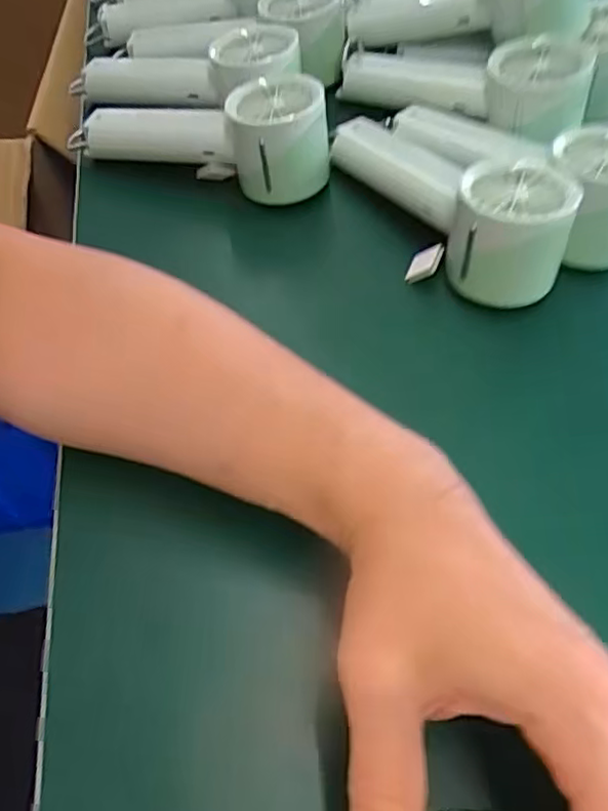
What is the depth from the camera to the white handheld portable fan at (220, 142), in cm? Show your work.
Edge pixels: (71, 147), (325, 103)
Real size across the line of sight ≈ 17.8 cm
Size in the image = sqrt((325 - 71)^2 + (147 - 103)^2) = 258 px
Focal length ≈ 650 px
Depth = focal length * real size / size in the image = 650 * 17.8 / 258 = 44.8 cm
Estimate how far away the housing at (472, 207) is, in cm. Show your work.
Edge pixels: (330, 150), (578, 209)
Real size across the line of sight ≈ 15.5 cm
Size in the image = sqrt((578 - 330)^2 + (209 - 150)^2) = 255 px
Depth = focal length * real size / size in the image = 650 * 15.5 / 255 = 39.5 cm
